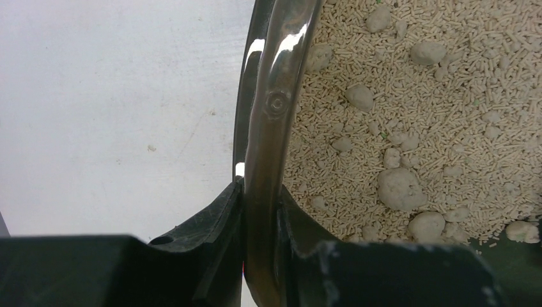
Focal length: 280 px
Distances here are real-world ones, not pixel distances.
How far do you reckon the point at (404, 286) is from the point at (337, 176)? Round it. Spell it out.
Answer: eighteen centimetres
Going by depth from the camera, is the point at (488, 252) the nearer one relative to the point at (461, 47)?
Answer: no
The point at (52, 140): more than 10 centimetres from the lens or not?
Answer: yes
How far does the camera sit from the point at (229, 276)? Round it. Spell it out.
Answer: eight centimetres
In three-dimensional space, how far apart are the point at (461, 47) and the point at (195, 110)? Round it. Spell it out.
Answer: nineteen centimetres
Where along the depth axis is the point at (404, 286), counting from the camera? Round it. Spell it out.
Answer: three centimetres
i need the depth for the point at (337, 176)
Round it. Spell it out.
Answer: twenty-one centimetres
Estimate the camera's range to the point at (195, 110). Round it. Spell it out.
Answer: twenty-three centimetres
